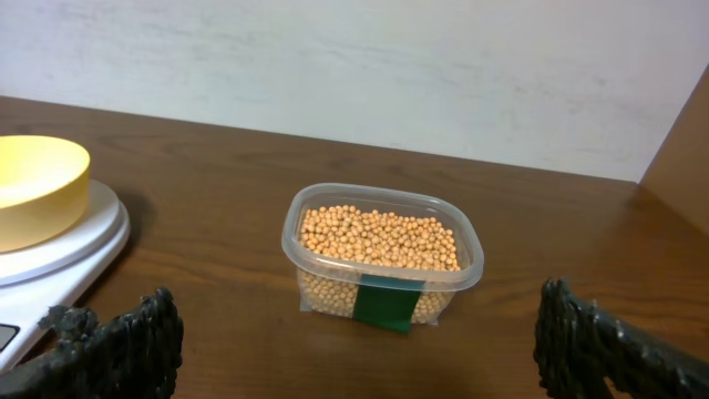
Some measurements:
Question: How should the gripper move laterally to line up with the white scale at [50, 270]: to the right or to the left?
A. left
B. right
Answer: A. left

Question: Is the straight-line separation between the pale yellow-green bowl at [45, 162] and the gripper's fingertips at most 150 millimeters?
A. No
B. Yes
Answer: A. No

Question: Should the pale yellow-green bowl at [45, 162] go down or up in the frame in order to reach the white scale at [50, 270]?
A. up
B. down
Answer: B. down

